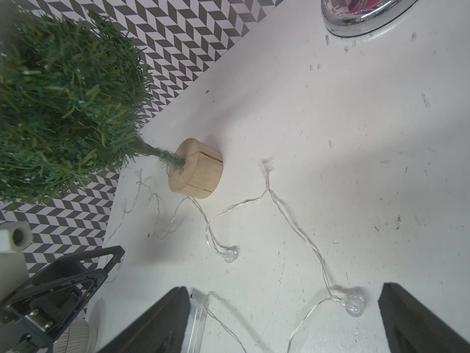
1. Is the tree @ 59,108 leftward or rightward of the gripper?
Left
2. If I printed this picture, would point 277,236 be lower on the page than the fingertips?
No
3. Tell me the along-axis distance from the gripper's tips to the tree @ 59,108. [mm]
118 millimetres
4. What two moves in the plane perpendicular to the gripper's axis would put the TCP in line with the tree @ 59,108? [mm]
Left: 184 millimetres; up: 64 millimetres
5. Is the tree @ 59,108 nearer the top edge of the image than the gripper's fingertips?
Yes
